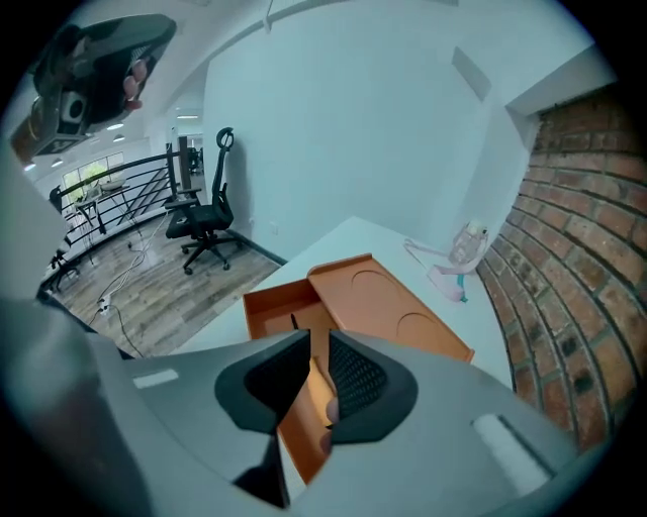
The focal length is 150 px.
Does the point at (369,358) appear closer to the camera than the container near (375,303) in this picture? Reply YES or NO. YES
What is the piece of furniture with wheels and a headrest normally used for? Sitting at a desk
Report the depth value at the point near (293,322). 0.233 meters
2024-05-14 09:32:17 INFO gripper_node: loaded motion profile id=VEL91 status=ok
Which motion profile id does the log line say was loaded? The log line says the motion profile VEL91 was loaded.
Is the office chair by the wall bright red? No, it's black.
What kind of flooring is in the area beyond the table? Wood-look planks
